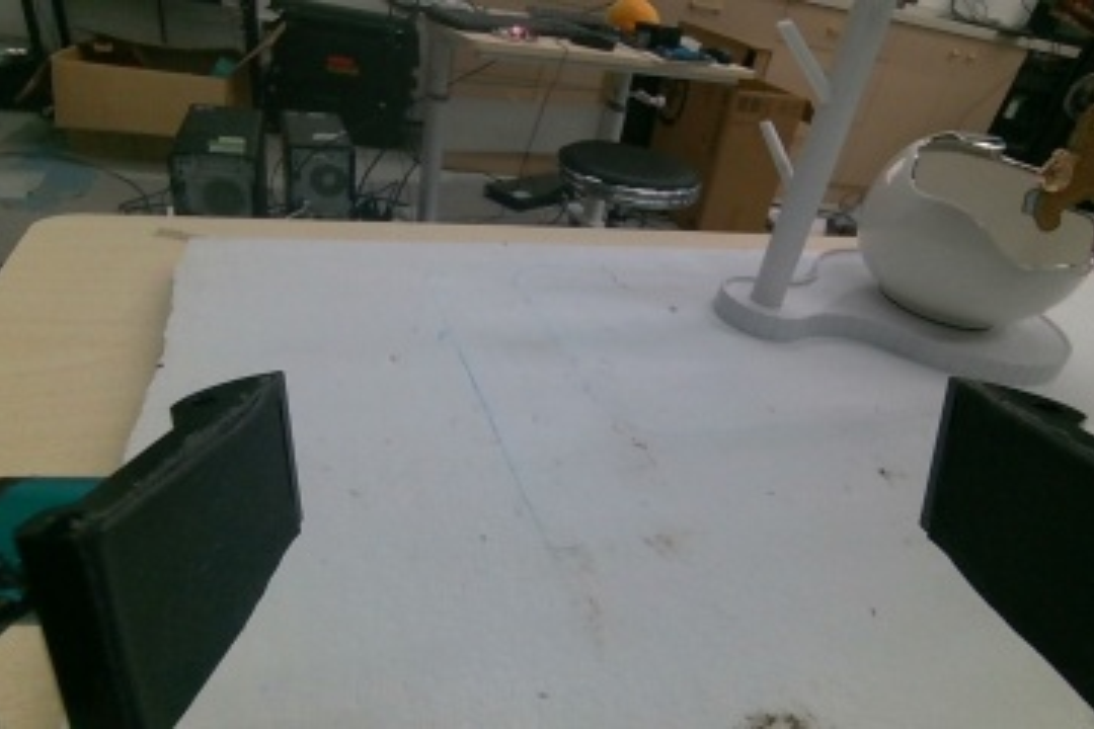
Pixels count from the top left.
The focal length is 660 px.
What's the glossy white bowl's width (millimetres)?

127 mm

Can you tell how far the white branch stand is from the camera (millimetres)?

415 mm

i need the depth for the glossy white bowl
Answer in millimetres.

383 mm

